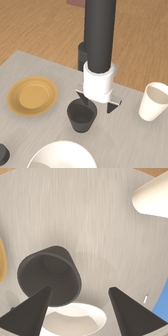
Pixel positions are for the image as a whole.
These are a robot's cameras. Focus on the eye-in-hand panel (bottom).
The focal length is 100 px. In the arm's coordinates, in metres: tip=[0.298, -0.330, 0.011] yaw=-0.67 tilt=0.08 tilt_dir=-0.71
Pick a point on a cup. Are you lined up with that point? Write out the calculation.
Cup: at (50, 275)
Going straight down, the gripper lands at: (78, 277)
Error right in the picture ≈ -0.049 m
Error up in the picture ≈ -0.035 m (measured in the arm's xy plane; from this camera angle, the point appears above the landing spot)
Picture right, in the arm's axes = (cos(yaw), sin(yaw)) = (cos(-0.67), sin(-0.67)) = (0.784, -0.621)
Picture up, in the arm's axes = (-sin(yaw), cos(yaw)) = (0.621, 0.784)
Move = error right * picture right + error up * picture up = -0.049 * (0.784, -0.621) + (-0.035) * (0.621, 0.784) = (-0.060, 0.003) m
Goal = tip + move = (0.298, -0.330) + (-0.060, 0.003) = (0.238, -0.327) m
Length of the move = sqrt((-0.060)^2 + 0.003^2) = 0.060 m
Lined up (within 0.02 m)? 0.060 >= 0.02, so no
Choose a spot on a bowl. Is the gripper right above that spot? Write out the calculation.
Bowl: at (74, 319)
Going straight down, the gripper lands at: (78, 277)
Error right in the picture ≈ -0.010 m
Error up in the picture ≈ -0.197 m
Picture right, in the arm's axes = (cos(yaw), sin(yaw)) = (cos(-0.67), sin(-0.67)) = (0.784, -0.621)
Picture up, in the arm's axes = (-sin(yaw), cos(yaw)) = (0.621, 0.784)
Move = error right * picture right + error up * picture up = -0.010 * (0.784, -0.621) + (-0.197) * (0.621, 0.784) = (-0.130, -0.148) m
Goal = tip + move = (0.298, -0.330) + (-0.130, -0.148) = (0.168, -0.478) m
Length of the move = sqrt((-0.130)^2 + (-0.148)^2) = 0.197 m
Lined up (within 0.02 m)? 0.197 >= 0.02, so no
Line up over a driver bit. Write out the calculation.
Driver bit: at (145, 298)
Going straight down, the gripper lands at: (78, 277)
Error right in the picture ≈ 0.217 m
Error up in the picture ≈ -0.153 m
Picture right, in the arm's axes = (cos(yaw), sin(yaw)) = (cos(-0.67), sin(-0.67)) = (0.784, -0.621)
Picture up, in the arm's axes = (-sin(yaw), cos(yaw)) = (0.621, 0.784)
Move = error right * picture right + error up * picture up = 0.217 * (0.784, -0.621) + (-0.153) * (0.621, 0.784) = (0.075, -0.255) m
Goal = tip + move = (0.298, -0.330) + (0.075, -0.255) = (0.373, -0.585) m
Length of the move = sqrt(0.075^2 + (-0.255)^2) = 0.266 m
Already lined up (within 0.02 m)? 0.266 >= 0.02, so no
